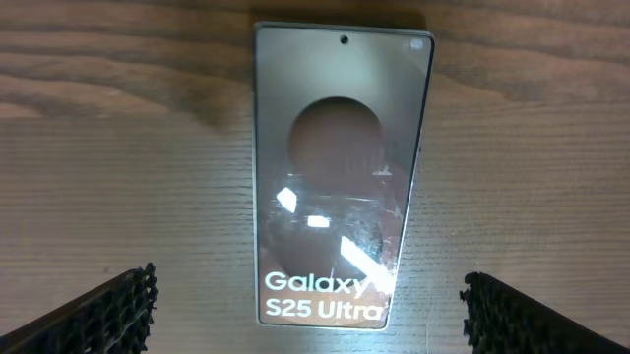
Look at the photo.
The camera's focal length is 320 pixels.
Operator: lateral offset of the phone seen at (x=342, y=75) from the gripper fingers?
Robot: 1.1cm to the right, more or less.
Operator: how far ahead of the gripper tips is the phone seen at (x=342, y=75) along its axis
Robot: The phone seen at (x=342, y=75): 7.3cm.
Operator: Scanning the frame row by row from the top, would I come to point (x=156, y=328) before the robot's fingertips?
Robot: No.
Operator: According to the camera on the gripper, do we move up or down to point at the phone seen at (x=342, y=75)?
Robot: Up.
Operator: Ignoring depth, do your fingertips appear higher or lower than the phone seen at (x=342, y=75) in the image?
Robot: The fingertips are lower in the image.
